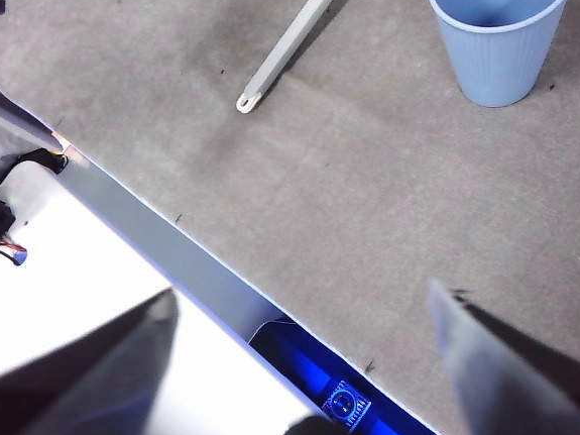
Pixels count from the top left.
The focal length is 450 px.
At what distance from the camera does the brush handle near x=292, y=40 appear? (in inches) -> Roughly 16.9 in
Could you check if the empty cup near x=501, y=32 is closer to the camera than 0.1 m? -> No
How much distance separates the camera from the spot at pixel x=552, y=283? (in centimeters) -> Roughly 29.7 cm
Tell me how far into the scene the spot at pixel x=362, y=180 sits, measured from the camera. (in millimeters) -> Roughly 369 mm
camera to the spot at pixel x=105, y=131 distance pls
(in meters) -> Roughly 0.495 m
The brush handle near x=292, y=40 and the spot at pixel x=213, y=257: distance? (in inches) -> Roughly 8.5 in
